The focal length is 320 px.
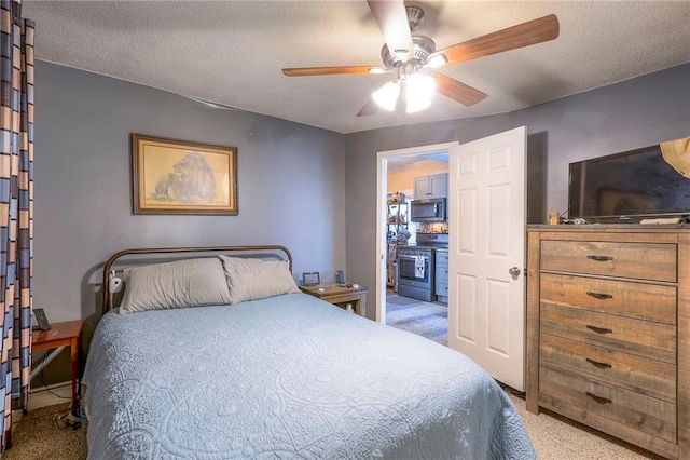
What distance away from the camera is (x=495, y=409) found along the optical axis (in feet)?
4.62

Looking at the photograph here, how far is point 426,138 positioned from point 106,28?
8.86 ft

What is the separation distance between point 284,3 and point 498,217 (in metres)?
2.15

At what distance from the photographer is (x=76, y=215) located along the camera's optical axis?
7.75 ft

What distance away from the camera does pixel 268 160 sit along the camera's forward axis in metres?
3.28

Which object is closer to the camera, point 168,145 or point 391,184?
point 168,145

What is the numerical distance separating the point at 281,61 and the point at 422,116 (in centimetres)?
156

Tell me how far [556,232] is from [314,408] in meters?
1.97

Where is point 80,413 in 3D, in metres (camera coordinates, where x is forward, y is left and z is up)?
(2.05, 1.69, -1.17)

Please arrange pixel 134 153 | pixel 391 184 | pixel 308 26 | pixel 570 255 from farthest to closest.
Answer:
pixel 391 184
pixel 134 153
pixel 570 255
pixel 308 26

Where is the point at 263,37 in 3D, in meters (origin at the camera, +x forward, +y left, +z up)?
(1.88, 0.48, 1.13)

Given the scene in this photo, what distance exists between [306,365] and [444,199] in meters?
4.86

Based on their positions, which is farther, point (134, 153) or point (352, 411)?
point (134, 153)

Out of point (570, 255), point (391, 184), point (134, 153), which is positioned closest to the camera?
point (570, 255)

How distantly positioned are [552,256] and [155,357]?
2.42 meters

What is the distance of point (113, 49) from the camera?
2.06 metres

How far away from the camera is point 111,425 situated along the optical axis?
1.03 m

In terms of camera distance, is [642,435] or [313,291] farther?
[313,291]

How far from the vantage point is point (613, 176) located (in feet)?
7.00

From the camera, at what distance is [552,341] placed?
2.16m

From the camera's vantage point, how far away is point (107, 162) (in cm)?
248

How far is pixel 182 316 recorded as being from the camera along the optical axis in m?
2.09

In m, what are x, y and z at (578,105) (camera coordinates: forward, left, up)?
(2.55, -1.85, 0.99)
